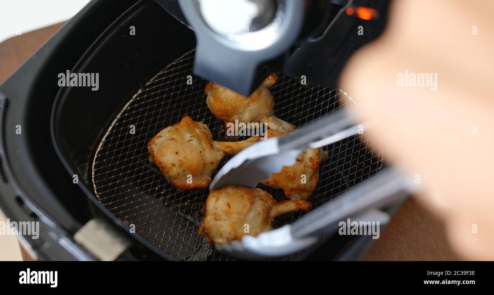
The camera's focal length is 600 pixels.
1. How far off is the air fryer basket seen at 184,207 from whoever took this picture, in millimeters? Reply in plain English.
Estimated at 474 millimetres.
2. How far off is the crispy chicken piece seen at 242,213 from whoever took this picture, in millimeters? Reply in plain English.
Estimated at 435 millimetres.
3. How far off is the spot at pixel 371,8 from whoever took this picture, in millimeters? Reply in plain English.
Estimated at 391 millimetres.
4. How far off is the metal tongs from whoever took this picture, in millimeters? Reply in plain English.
Estimated at 355 millimetres.
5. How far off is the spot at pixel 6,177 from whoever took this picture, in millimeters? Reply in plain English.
Estimated at 395 millimetres.
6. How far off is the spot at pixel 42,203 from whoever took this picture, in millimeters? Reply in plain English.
Estimated at 390 millimetres.
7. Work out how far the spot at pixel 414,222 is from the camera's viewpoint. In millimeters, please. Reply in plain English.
About 436 millimetres.
